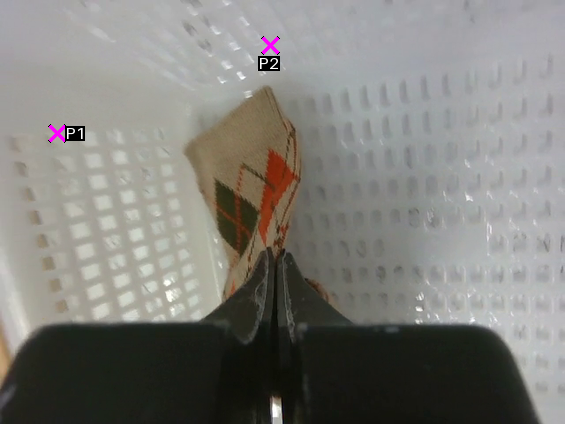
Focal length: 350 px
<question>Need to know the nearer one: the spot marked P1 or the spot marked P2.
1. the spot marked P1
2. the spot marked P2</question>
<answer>1. the spot marked P1</answer>
